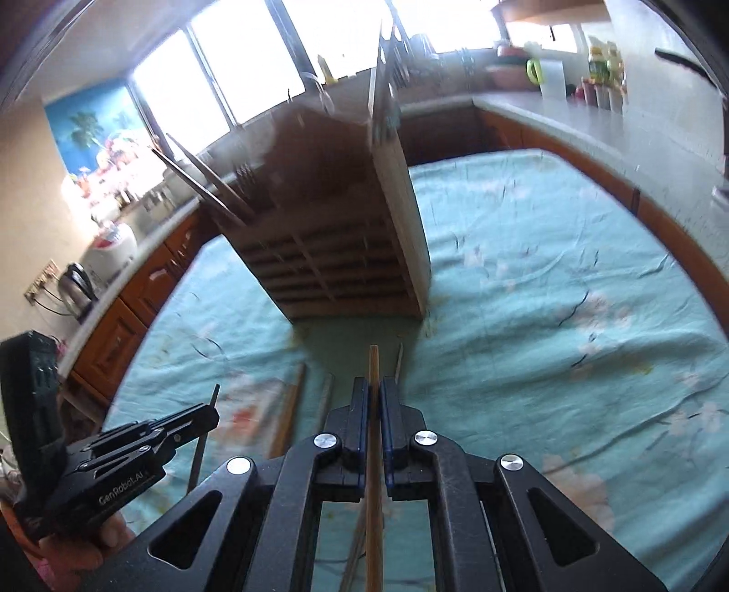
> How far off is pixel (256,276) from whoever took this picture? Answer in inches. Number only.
9
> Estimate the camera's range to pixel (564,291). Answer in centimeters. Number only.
19
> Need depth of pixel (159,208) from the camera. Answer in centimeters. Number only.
130
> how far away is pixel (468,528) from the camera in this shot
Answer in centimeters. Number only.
4
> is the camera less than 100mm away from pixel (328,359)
no
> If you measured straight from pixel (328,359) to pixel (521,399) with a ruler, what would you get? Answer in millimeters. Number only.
150
